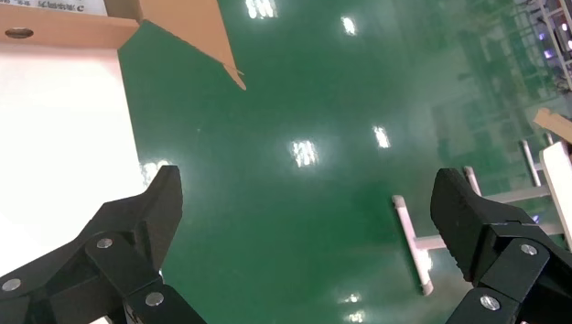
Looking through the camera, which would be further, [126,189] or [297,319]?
[297,319]

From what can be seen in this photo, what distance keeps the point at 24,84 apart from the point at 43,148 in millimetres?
55

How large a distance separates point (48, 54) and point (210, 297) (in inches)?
39.66

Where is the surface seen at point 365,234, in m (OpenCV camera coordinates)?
(0.351, 0.321, 1.768)

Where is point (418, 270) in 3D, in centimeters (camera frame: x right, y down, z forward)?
(64.7, 52.9, 195.1)

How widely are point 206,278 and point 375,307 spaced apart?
83.5 cm

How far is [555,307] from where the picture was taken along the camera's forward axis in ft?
0.32

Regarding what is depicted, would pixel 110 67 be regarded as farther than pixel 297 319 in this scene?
No

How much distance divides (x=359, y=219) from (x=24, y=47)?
1.57 m

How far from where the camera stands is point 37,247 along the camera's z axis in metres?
0.30

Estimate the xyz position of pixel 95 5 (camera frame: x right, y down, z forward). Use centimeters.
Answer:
(-18.3, -15.1, 37.8)

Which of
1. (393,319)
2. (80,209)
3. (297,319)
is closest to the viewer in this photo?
(80,209)

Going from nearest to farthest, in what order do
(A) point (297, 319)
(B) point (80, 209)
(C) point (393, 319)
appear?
(B) point (80, 209)
(A) point (297, 319)
(C) point (393, 319)

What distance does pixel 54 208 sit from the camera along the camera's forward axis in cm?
31.1

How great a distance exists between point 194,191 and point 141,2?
0.92 metres

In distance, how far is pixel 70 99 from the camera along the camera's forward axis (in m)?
0.34

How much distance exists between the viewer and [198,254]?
1.21m

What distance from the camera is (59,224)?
1.020 ft

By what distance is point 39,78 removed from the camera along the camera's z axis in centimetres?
32.7

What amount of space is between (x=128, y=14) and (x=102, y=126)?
109 mm

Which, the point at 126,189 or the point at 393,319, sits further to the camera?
the point at 393,319

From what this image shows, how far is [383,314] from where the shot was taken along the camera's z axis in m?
1.73

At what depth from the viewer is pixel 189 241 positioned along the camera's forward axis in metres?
1.21
